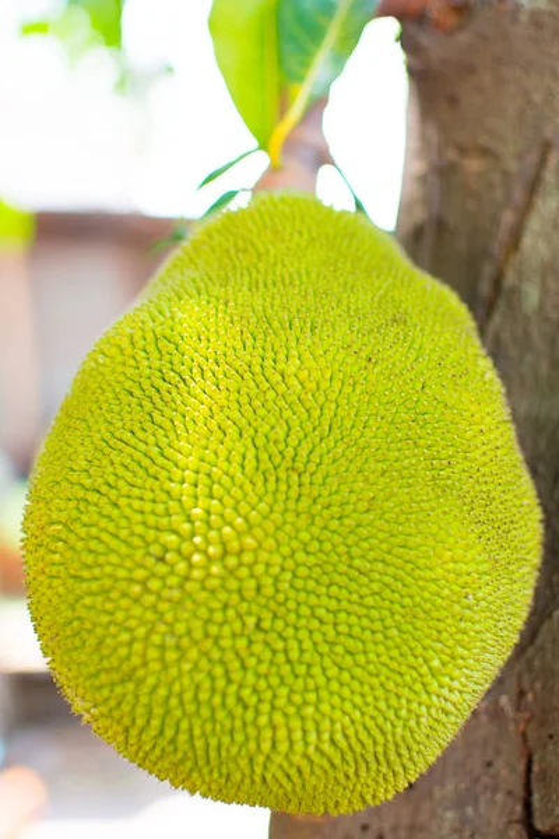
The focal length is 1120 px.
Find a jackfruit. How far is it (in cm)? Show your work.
Pixel: (281, 518)
Endpoints: (260, 803), (310, 199)
Size in the image = sqrt((310 - 260)^2 + (803 - 199)^2) = 606 px
Actual size ≈ 29.8 cm
Depth = focal length * actual size / size in the image = 1120 * 29.8 / 606 = 55.1 cm
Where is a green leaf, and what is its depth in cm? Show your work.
Pixel: (225, 168)
Endpoints: (199, 186), (257, 147)
Size in the image = sqrt((257 - 199)^2 + (186 - 147)^2) = 70 px
Actual size ≈ 4.6 cm
Depth = focal length * actual size / size in the image = 1120 * 4.6 / 70 = 73.6 cm
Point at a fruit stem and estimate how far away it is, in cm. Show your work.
Pixel: (301, 155)
Endpoints: (281, 189), (327, 99)
Size in the image = sqrt((327 - 281)^2 + (189 - 99)^2) = 101 px
Actual size ≈ 7.2 cm
Depth = focal length * actual size / size in the image = 1120 * 7.2 / 101 = 79.8 cm
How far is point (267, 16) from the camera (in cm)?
73.2
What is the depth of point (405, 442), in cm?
57.1
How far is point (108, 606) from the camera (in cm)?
53.3
